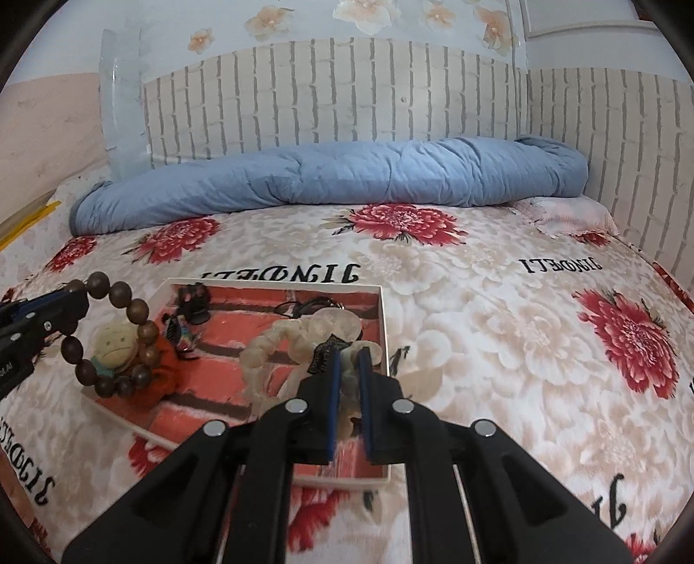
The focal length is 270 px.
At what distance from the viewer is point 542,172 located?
60.5 centimetres

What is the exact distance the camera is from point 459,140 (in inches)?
29.62

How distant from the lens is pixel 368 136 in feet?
3.261

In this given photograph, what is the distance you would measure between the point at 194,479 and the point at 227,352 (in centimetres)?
26.1

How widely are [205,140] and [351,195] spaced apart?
78.8 centimetres

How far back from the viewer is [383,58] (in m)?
0.795

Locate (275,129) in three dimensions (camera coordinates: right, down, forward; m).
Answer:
(-0.300, -0.646, 0.948)

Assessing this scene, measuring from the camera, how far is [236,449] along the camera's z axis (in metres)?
0.062

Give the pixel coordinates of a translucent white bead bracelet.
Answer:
[269,347]

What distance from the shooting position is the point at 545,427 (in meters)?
0.178

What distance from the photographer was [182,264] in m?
0.467

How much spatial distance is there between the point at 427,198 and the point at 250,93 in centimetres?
85.2

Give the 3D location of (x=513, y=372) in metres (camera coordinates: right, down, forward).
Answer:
(0.182, 0.097, 0.241)

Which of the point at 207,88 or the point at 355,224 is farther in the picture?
the point at 207,88

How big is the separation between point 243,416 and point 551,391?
31.8cm

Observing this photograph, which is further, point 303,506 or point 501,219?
point 501,219

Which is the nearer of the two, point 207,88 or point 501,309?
point 501,309

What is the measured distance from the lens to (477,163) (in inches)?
26.14
